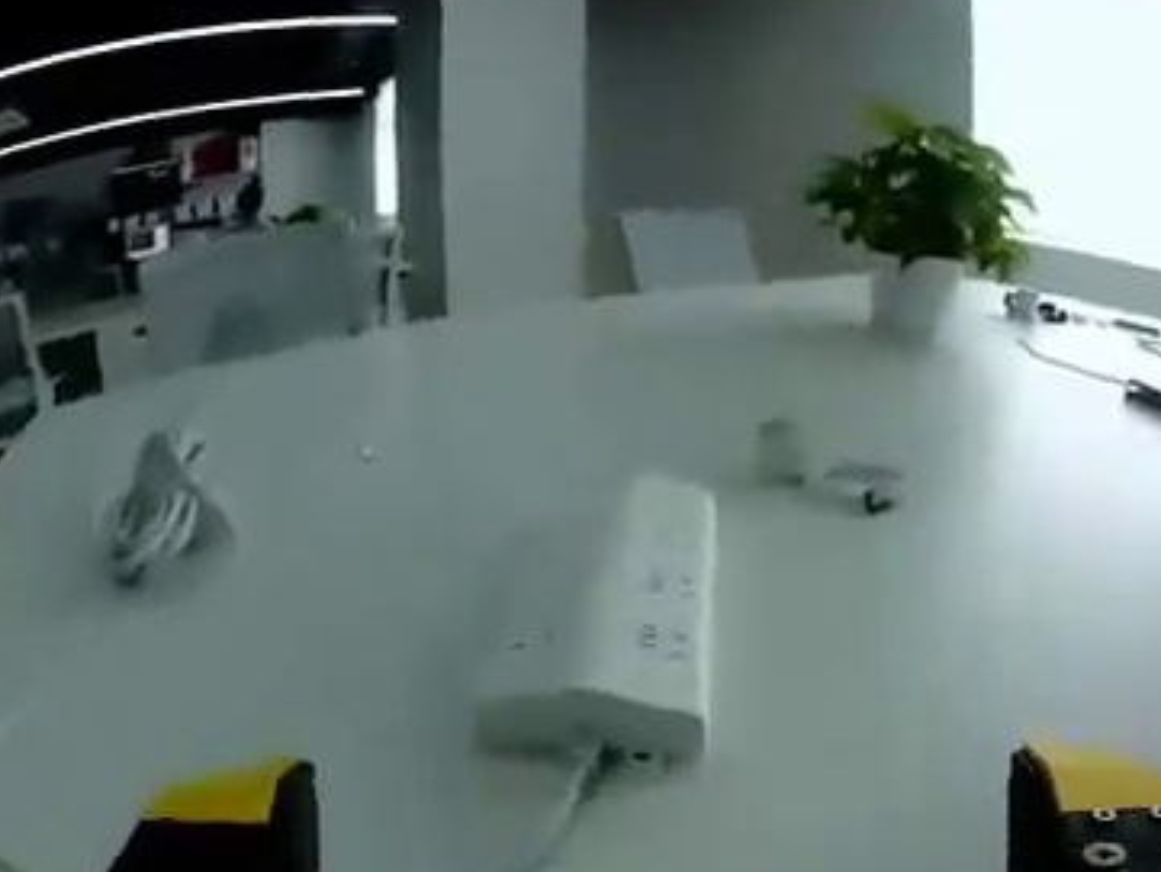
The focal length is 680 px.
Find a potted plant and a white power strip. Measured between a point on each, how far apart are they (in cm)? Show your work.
Potted plant: pixel (927, 201), depth ≈ 87.1 cm
White power strip: pixel (599, 661), depth ≈ 25.6 cm
Offset across the image ≈ 60.8 cm
Depth offset = 87.1 - 25.6 = 61.5 cm
Straight-line distance = √(offset across the image² + depth offset²) = √(60.8² + 61.5²) = 86.5 cm
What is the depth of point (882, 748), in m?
0.244
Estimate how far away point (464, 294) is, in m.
2.811
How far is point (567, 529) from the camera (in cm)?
41.4
